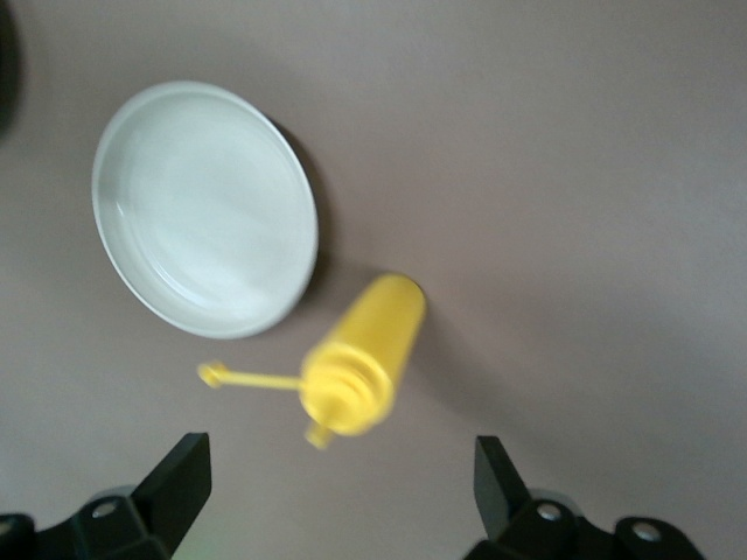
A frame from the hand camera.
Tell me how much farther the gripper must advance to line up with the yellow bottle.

Roughly 6.2 cm

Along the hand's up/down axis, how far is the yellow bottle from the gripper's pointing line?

0.8 cm up

